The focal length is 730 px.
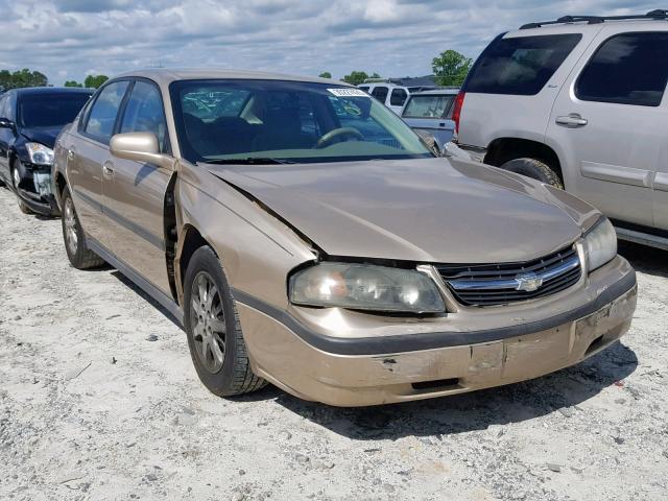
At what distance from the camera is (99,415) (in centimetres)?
334

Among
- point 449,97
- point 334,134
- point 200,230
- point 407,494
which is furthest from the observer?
point 449,97

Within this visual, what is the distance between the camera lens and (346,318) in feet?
8.84

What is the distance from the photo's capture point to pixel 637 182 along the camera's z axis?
214 inches

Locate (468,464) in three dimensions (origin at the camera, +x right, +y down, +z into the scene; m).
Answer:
(0.53, 0.85, 2.88)

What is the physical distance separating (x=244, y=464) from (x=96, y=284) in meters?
3.10

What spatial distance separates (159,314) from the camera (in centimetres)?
481

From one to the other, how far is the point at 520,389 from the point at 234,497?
154 centimetres

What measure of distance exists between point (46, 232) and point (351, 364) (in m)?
6.02

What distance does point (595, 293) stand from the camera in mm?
3111

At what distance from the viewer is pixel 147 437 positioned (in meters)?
3.12

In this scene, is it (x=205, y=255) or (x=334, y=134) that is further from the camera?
(x=334, y=134)

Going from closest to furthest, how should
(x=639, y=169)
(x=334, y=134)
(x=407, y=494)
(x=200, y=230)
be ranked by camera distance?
1. (x=407, y=494)
2. (x=200, y=230)
3. (x=334, y=134)
4. (x=639, y=169)

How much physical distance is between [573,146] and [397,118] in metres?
1.90

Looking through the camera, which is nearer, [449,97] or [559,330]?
[559,330]

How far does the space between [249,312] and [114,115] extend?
2.57 meters

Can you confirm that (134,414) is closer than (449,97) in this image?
Yes

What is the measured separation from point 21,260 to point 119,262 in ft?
7.19

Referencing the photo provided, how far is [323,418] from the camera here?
329 cm

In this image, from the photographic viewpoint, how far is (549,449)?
9.79ft

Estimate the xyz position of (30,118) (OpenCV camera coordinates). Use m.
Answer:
(-3.83, -1.67, 9.21)

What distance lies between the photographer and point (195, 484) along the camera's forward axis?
2.77 metres

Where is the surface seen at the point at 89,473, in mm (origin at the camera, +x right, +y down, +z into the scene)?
(-959, 873, 2857)
